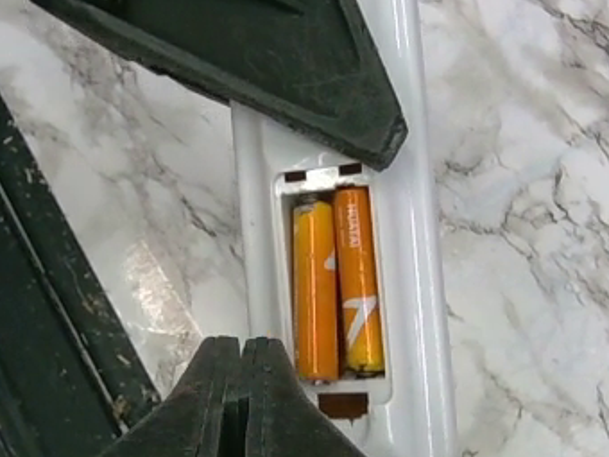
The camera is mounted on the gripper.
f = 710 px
<question>Is the point at (323,147) more distant from the camera than 10 cm? Answer yes or no.</question>
<answer>yes</answer>
<question>Tell me if the point at (559,178) is beyond 60 cm from the camera. Answer yes or no.</question>
<answer>no</answer>
<question>Who's farther from the camera here, the point at (214,389) or the point at (36,223)?</question>
<answer>point at (36,223)</answer>
<question>I'm trying to figure out if the point at (545,373) or the point at (260,248) is closer to the camera. Which?</question>
<answer>point at (260,248)</answer>
<question>how far the point at (260,248) from the point at (402,427)
Use cm.</question>
<answer>5.4</answer>
